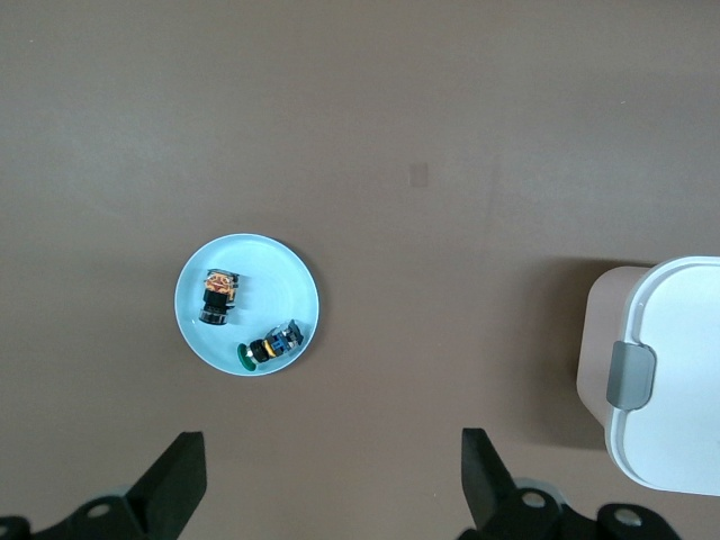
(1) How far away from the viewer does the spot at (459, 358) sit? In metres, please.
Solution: roughly 0.574 m
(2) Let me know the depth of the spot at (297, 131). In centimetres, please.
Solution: roughly 54.3 cm
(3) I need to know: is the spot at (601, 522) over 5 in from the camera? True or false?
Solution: false
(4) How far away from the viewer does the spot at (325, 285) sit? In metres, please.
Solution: roughly 0.568 m
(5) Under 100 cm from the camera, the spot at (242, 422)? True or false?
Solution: true
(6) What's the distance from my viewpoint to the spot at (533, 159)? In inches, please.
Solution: roughly 21.2 in
